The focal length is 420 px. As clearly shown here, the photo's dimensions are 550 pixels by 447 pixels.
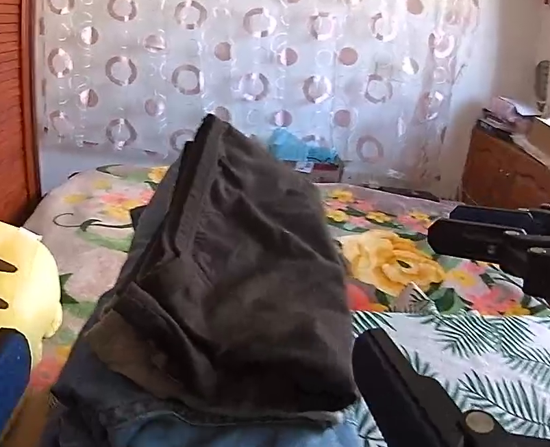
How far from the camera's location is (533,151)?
5.747ft

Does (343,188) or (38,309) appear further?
(343,188)

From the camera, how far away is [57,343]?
570 mm

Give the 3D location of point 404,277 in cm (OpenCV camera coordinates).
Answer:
(33.8, 13.7, 105.7)

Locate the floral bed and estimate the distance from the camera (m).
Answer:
(474, 377), 0.372 m

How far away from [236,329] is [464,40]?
7.430ft

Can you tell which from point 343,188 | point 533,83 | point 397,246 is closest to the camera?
point 397,246

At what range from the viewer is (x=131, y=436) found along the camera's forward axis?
18.1 centimetres

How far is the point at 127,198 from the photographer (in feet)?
3.596

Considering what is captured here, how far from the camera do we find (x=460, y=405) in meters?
0.337

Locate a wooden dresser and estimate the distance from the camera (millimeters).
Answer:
(536, 180), 1689 millimeters

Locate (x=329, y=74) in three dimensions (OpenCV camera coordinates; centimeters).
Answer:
(28.8, -71.7, 198.2)

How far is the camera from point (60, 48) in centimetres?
174.4

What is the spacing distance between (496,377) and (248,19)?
1.845 metres

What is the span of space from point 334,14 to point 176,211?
188.8 centimetres

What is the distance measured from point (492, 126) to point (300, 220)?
2.158 meters

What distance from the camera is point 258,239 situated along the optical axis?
30.0 centimetres

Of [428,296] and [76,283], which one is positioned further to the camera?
[428,296]

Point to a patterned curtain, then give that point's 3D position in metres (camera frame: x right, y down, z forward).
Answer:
(255,22), at (-0.058, -0.934, 1.830)

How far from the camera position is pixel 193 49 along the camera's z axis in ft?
6.043
